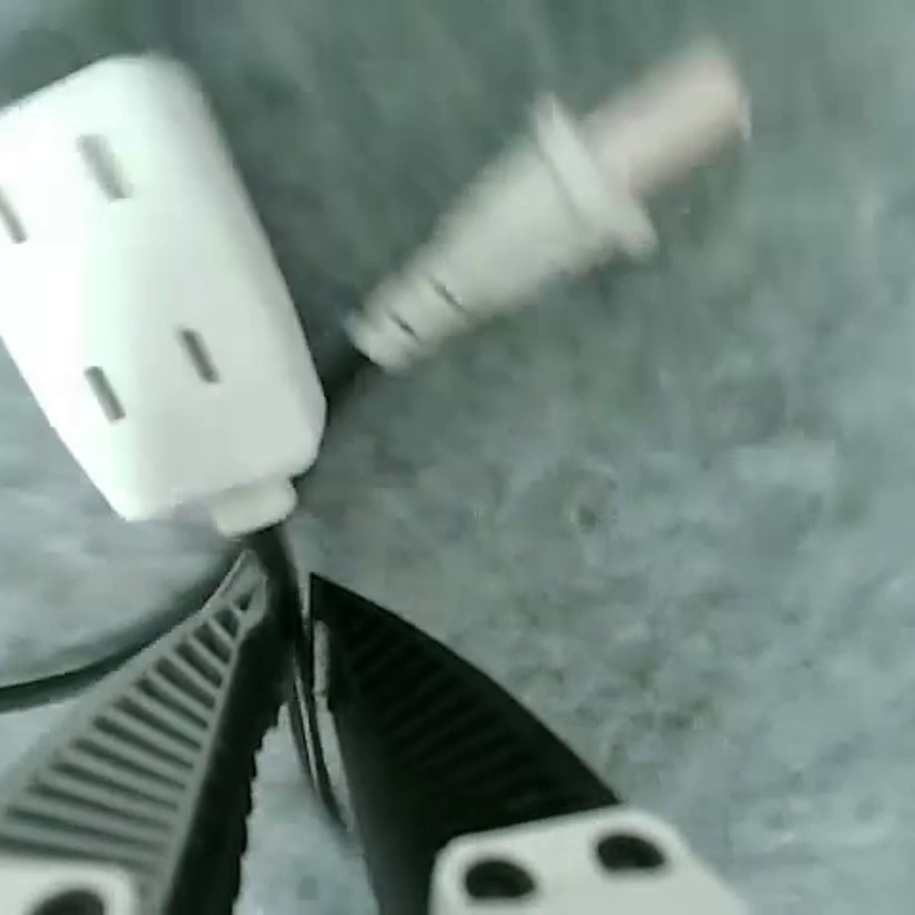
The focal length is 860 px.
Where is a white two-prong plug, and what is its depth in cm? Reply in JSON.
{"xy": [538, 212], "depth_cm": 9.5}
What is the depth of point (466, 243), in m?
0.098
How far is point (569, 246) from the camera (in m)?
0.096
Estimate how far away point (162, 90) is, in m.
0.085
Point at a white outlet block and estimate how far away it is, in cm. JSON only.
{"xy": [128, 286], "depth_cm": 9.1}
